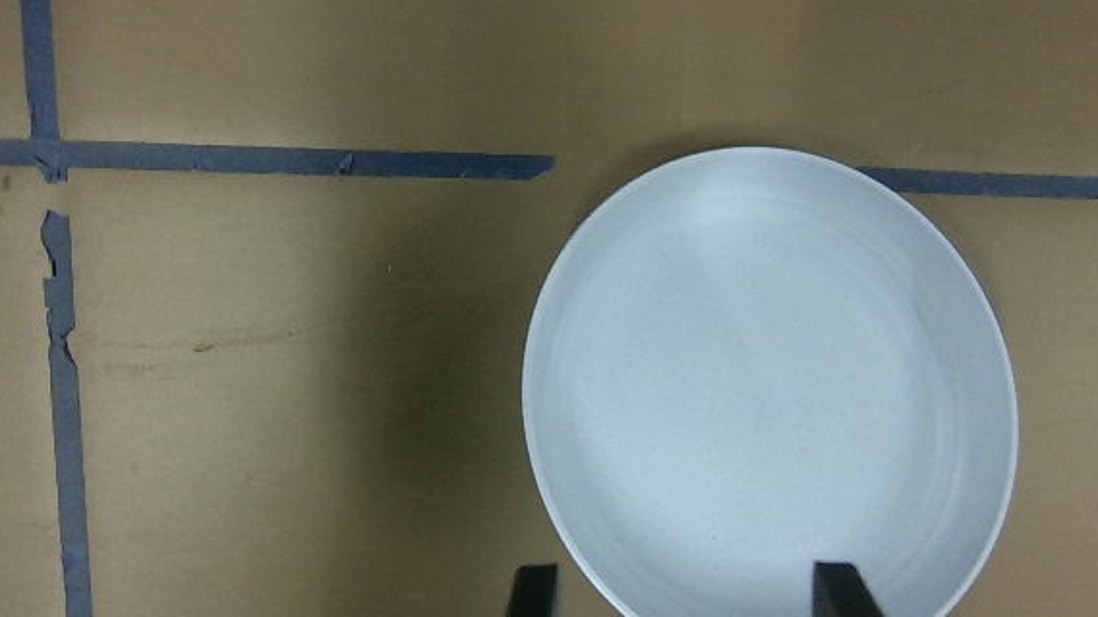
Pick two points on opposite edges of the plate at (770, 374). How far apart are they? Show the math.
Real size ≈ 19.9 cm
Opposite edges: (540, 487), (1000, 331)
Size in the image = √((1000 − 540)² + (487 − 331)²) = 486 px
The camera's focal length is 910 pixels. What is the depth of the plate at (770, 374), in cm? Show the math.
Depth = focal length × real size ÷ size in the image = 910 × 19.9 ÷ 486 = 37.3 cm
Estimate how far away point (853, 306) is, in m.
0.38
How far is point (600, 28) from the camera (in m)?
0.34
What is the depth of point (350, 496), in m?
0.37
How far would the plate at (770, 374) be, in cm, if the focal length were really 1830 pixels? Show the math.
Depth = focal length × real size ÷ size in the image = 1830 × 19.9 ÷ 486 = 74.9 cm
